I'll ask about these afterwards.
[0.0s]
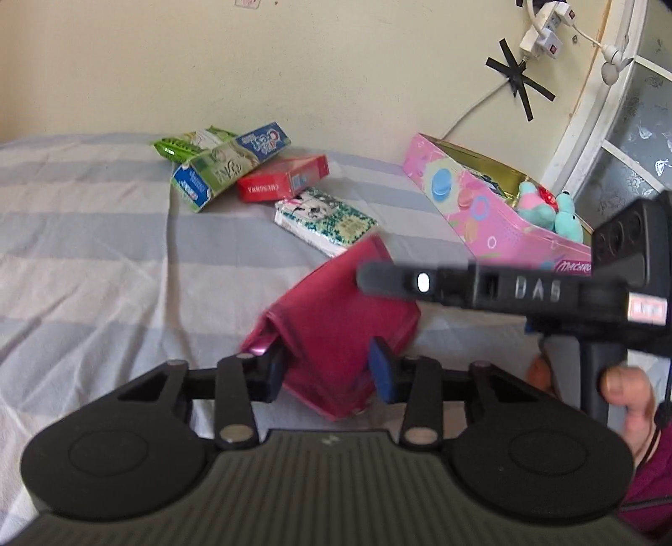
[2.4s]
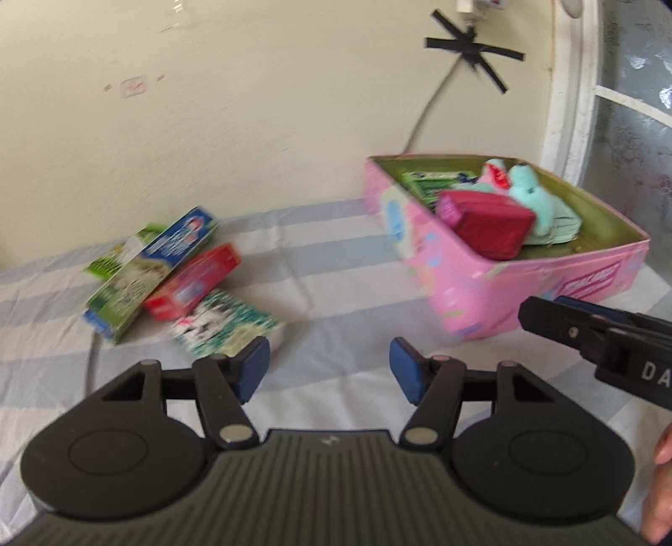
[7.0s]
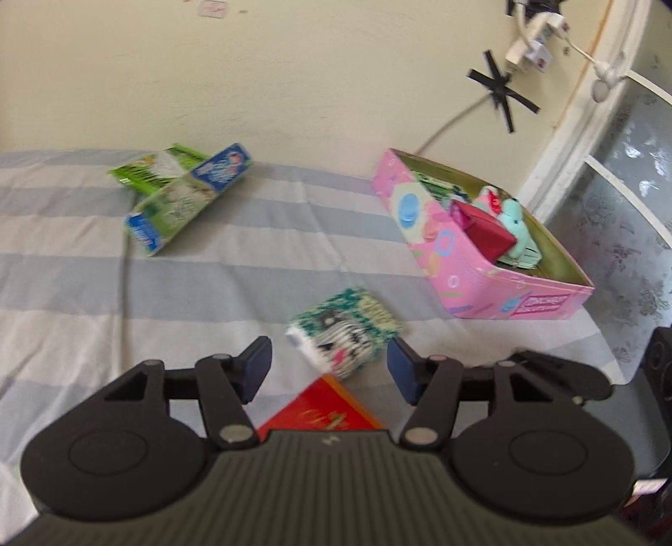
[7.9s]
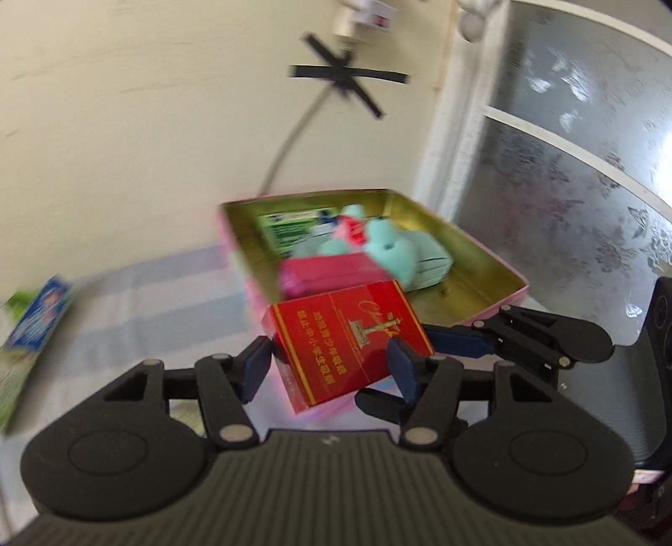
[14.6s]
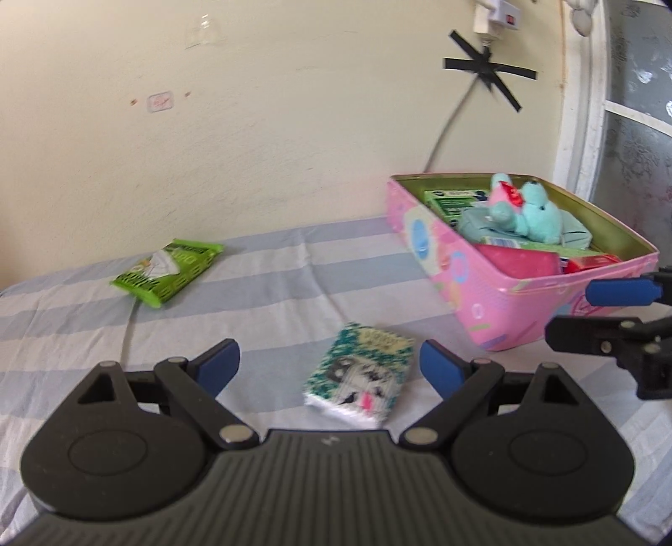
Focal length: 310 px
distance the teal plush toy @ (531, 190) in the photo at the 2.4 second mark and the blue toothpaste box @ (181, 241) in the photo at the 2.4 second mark ~0.396 m
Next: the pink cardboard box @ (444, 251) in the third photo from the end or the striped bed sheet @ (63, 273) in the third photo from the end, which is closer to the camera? the striped bed sheet
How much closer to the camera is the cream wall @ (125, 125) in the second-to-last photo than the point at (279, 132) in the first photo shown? 0.090 m
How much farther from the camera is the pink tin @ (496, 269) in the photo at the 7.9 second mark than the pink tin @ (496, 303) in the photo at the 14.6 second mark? 0.157 m
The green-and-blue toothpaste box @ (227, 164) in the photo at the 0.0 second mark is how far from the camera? ~0.264 m
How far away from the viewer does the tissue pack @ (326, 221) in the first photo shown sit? ~0.250 m
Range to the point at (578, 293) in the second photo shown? ~0.227 m
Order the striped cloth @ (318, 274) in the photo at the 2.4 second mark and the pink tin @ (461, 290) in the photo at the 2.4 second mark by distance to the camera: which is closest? the pink tin
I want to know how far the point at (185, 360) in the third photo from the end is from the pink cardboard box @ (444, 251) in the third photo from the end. ~0.272 m
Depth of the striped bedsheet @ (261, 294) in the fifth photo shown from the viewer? ~0.320 m
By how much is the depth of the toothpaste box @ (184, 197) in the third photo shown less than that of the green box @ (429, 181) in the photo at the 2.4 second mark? 0.176 m
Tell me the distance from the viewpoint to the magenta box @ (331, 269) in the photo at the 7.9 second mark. ~0.293 m
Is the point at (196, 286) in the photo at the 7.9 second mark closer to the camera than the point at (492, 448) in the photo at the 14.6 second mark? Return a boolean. false
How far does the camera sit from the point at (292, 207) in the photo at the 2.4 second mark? ~0.452 m
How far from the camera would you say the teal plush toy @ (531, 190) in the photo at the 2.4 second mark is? ~0.295 m
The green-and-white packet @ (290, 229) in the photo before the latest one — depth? ~0.436 m
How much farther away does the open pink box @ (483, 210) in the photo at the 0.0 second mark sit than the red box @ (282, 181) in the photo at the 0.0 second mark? ~0.056 m
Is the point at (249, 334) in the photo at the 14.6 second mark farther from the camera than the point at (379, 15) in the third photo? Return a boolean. false
